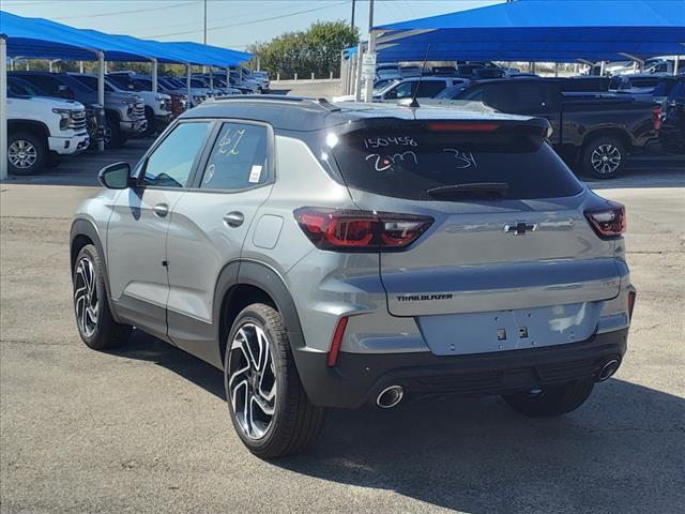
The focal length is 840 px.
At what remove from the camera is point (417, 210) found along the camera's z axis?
3.69 metres

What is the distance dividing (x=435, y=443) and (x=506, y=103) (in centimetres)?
1268

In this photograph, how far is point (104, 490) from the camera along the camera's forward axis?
3.95 meters

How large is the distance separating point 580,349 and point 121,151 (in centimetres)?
2035

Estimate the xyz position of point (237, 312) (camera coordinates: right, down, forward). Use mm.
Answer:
(-560, 293, 4488)

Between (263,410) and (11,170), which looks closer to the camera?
(263,410)

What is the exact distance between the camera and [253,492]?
12.8ft

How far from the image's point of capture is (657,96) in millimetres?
18891

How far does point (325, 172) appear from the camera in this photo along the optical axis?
3.89 m

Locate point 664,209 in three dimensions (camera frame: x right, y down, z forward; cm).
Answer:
(477, -71, 1254)

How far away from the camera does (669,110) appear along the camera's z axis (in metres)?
17.9

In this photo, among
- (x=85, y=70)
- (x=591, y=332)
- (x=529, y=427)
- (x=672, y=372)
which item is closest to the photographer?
(x=591, y=332)

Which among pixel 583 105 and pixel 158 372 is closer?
pixel 158 372

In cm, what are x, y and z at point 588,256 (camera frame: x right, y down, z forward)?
(116, 0, 400)

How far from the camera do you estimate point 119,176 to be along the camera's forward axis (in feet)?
17.8

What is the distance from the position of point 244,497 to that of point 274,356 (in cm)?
66

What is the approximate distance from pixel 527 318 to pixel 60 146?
48.9 feet

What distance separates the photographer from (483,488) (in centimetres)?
393

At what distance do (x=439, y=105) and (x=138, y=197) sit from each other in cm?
203

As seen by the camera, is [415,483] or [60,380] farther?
[60,380]

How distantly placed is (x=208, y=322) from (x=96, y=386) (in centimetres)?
125

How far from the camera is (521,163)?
4.13 m

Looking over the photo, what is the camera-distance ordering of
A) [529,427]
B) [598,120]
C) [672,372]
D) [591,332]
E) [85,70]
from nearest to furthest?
[591,332], [529,427], [672,372], [598,120], [85,70]
